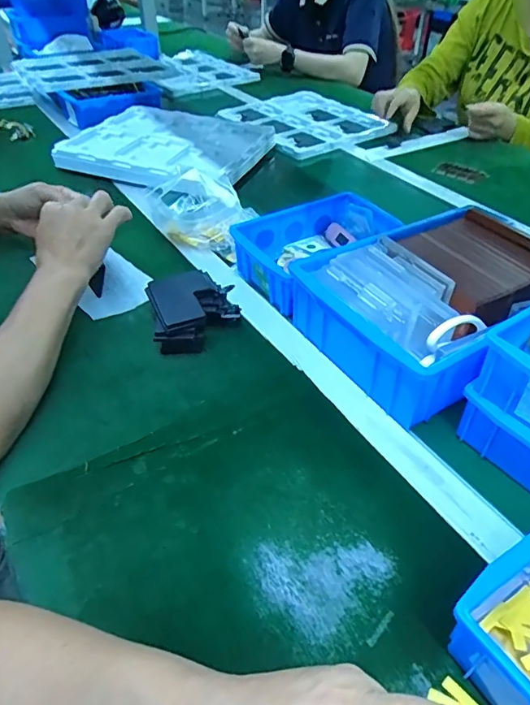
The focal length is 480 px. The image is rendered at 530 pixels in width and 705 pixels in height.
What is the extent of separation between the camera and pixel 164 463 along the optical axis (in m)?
0.421

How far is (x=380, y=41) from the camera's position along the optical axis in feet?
5.278

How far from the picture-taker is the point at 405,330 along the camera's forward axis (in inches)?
18.93

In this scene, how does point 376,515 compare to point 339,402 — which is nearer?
point 376,515

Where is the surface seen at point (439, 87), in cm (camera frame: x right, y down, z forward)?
(46.1, -69.9, 129.8)

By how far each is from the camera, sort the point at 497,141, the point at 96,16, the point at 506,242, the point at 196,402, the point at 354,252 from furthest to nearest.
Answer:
the point at 96,16, the point at 497,141, the point at 506,242, the point at 354,252, the point at 196,402

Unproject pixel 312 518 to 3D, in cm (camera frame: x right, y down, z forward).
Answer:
(3.8, 13.3, 38.2)

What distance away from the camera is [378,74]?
5.610ft

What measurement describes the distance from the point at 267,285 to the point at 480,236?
29.9 cm

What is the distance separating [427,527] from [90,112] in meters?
1.108

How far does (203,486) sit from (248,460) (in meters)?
0.045

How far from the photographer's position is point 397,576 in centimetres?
34.6

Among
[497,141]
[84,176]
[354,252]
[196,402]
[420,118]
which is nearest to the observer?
[196,402]

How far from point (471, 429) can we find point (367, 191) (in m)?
0.811

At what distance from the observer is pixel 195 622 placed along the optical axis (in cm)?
32.3

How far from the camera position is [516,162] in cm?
101.8

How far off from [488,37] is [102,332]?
1.222 metres

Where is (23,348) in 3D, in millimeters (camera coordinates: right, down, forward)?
(-211, -3, 432)

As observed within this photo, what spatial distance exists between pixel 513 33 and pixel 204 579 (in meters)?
1.389

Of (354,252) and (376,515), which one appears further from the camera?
(354,252)

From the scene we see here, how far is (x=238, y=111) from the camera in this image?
1200 millimetres

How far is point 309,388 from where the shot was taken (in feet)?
1.572

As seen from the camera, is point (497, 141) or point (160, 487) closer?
point (160, 487)
